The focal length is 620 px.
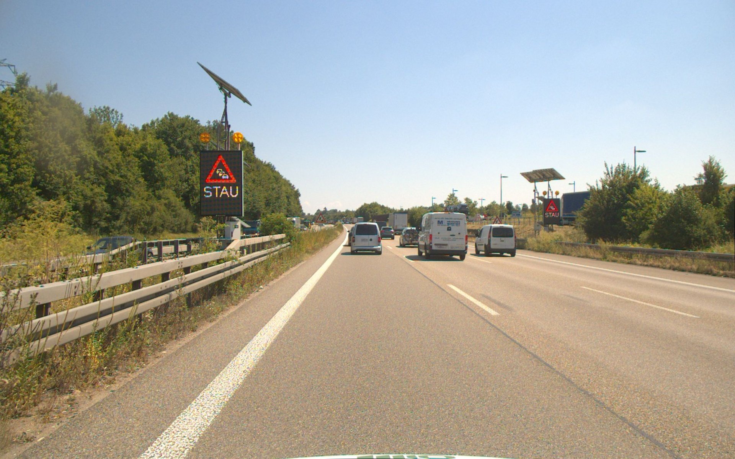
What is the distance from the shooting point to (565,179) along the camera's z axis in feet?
167

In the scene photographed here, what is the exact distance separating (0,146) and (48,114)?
1809 centimetres

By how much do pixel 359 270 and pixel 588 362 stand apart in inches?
632

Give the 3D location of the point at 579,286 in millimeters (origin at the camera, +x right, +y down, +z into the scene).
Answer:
(5798, 1643, 17434)

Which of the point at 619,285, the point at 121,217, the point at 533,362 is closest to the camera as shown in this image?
the point at 533,362

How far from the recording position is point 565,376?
6.58 meters

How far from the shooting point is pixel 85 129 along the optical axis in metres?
71.7

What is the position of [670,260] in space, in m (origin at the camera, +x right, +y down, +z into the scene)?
(12.62, 1.42, 26.29)

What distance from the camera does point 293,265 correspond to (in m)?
23.9

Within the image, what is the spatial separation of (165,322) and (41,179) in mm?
52421

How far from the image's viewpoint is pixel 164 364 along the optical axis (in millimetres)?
7071

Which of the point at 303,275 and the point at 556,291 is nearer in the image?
the point at 556,291

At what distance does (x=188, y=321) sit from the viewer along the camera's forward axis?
31.6ft

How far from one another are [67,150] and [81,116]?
13.3 m

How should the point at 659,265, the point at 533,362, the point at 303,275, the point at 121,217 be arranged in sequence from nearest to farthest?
the point at 533,362
the point at 303,275
the point at 659,265
the point at 121,217

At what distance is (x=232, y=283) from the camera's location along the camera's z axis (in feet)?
45.9

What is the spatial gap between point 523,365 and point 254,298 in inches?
315

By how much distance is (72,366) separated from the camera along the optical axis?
552cm

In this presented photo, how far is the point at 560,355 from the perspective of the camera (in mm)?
7782

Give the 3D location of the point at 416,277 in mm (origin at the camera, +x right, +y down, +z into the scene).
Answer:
(1388, 1586, 19805)

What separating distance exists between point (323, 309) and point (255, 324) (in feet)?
6.70

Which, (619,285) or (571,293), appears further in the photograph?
(619,285)

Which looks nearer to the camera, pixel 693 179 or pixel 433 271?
pixel 433 271
